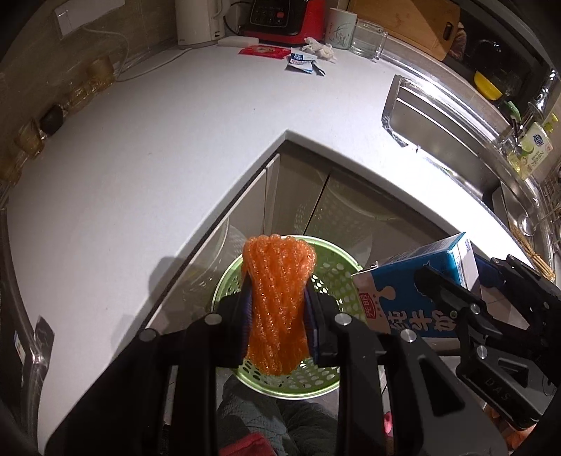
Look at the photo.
How far off is the spot at <173, 158> from whoever took this picture? -> 22.3 cm.
Find the distance between the spot at <288, 102> and the camera. -> 28.4 cm.
The spot at <231, 64> — depth? -> 35.5 cm.
What's the distance from my viewpoint to the spot at <458, 202>? -> 23.2 cm.
Depth estimate for the spot at <182, 145>, please. -> 23.3 cm.
I need to know: is the spot at <421, 290> nearer the camera than the spot at <231, 118> is? Answer yes or no. -> Yes.
